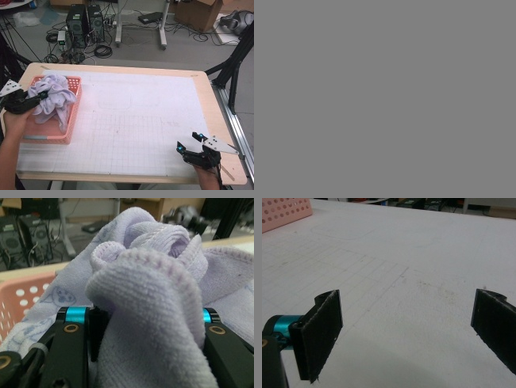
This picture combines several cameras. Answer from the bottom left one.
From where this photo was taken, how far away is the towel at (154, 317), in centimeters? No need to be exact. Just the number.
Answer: 6
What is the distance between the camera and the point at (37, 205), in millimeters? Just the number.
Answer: 2228
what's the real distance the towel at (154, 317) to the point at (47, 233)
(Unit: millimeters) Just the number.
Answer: 1638
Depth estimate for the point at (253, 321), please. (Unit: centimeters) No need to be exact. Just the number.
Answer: 10
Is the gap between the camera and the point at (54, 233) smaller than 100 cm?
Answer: nope
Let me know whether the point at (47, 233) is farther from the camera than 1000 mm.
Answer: yep
